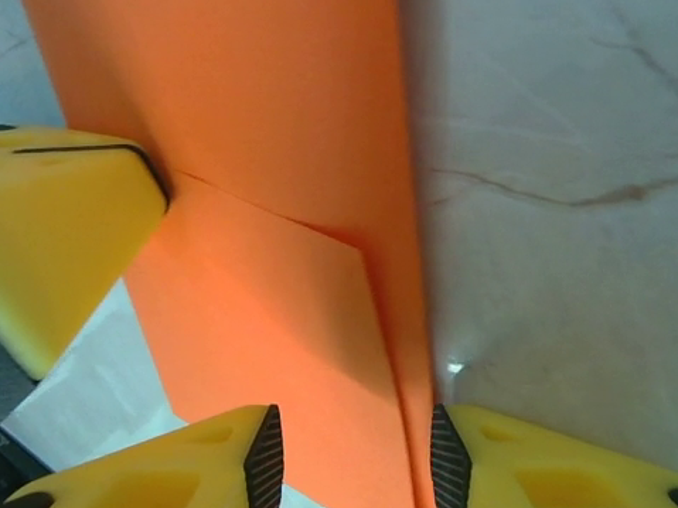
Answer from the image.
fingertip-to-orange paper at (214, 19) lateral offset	0.8 inches left.
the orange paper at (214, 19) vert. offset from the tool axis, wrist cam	2.5 inches up.
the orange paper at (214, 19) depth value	3.2 inches.
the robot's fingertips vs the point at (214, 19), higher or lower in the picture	Lower.
